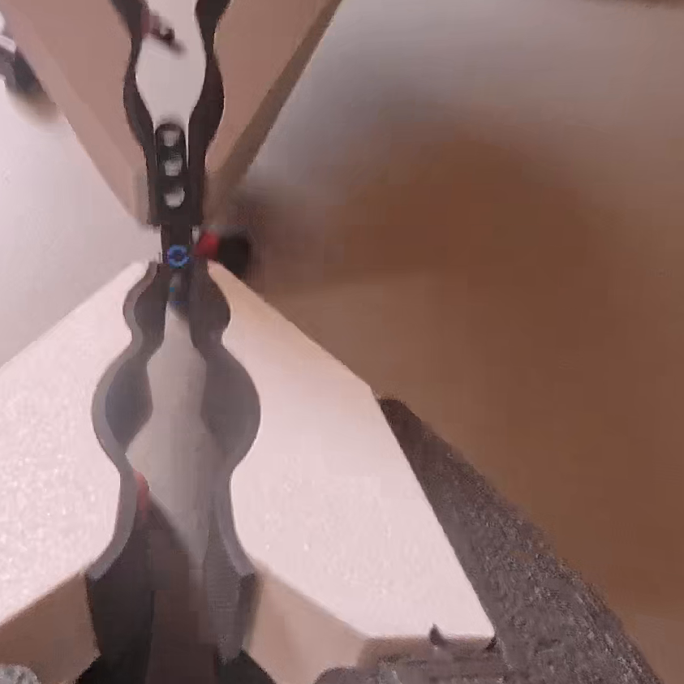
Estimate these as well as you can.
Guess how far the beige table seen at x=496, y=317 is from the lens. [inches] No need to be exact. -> 7 in or so.
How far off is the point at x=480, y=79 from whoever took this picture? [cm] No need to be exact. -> Close to 21 cm.
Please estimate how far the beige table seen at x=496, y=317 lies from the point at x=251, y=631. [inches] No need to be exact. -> It's about 5 in.
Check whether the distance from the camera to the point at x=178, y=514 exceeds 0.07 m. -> Yes
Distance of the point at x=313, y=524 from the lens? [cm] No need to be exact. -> About 8 cm.
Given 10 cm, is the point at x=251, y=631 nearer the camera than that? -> Yes
